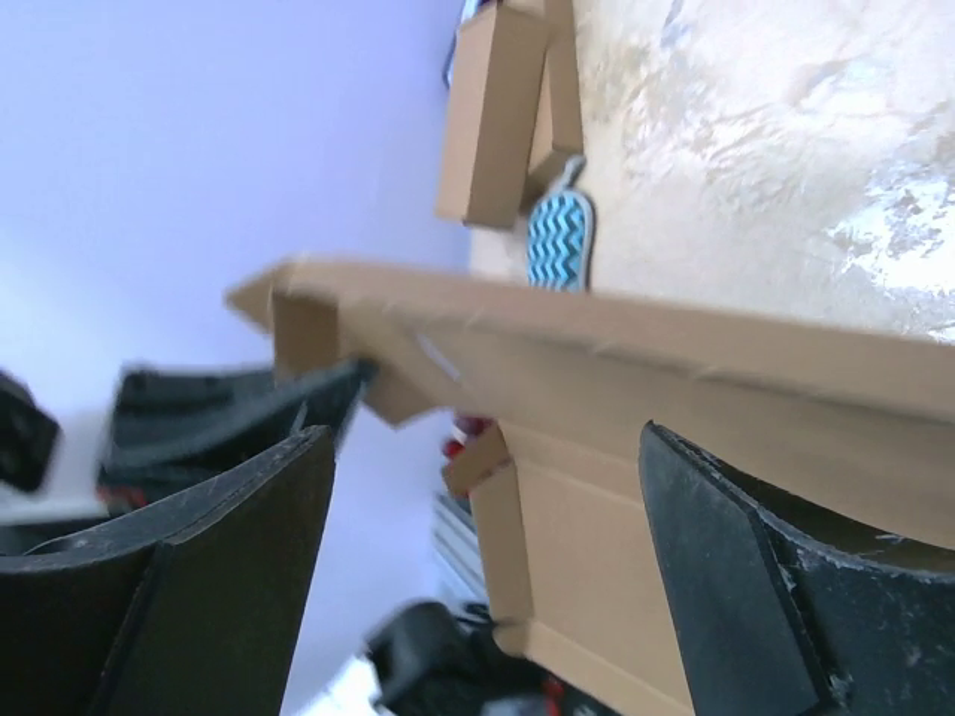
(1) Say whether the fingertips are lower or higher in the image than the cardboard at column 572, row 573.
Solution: higher
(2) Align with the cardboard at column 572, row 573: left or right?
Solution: right
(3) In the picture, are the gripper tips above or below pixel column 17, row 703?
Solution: above
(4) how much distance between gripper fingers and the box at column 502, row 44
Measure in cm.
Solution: ~44.1 cm
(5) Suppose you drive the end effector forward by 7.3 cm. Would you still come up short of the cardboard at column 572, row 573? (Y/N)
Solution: N
